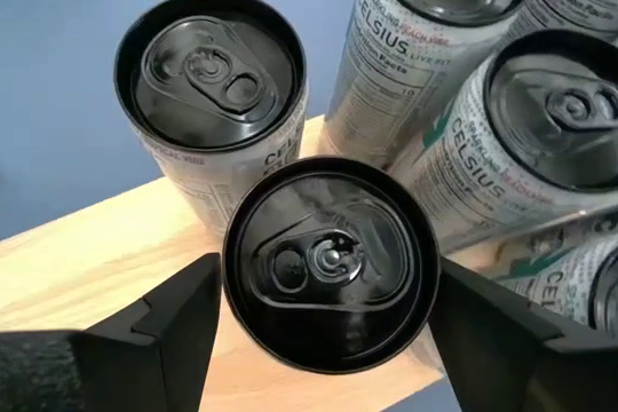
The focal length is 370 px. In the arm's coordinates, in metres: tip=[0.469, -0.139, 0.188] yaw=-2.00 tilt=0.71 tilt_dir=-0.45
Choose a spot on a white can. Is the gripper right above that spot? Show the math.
White can: at (324, 264)
Spot straight below the gripper: (324, 271)
Error right in the picture: about -0.001 m
Error up in the picture: about -0.002 m
Picture right, in the arm's axes = (cos(yaw), sin(yaw)) = (cos(-2.00), sin(-2.00)) = (-0.416, -0.909)
Picture up, in the arm's axes = (-sin(yaw), cos(yaw)) = (0.909, -0.416)
Move = error right * picture right + error up * picture up = -0.001 * (-0.416, -0.909) + (-0.002) * (0.909, -0.416) = (-0.001, 0.002) m
New position = tip + move = (0.469, -0.139) + (-0.001, 0.002) = (0.468, -0.137) m
Length of the move = sqrt((-0.001)^2 + 0.002^2) = 0.002 m
Lined up (within 0.02 m)? 0.002 < 0.02, so yes
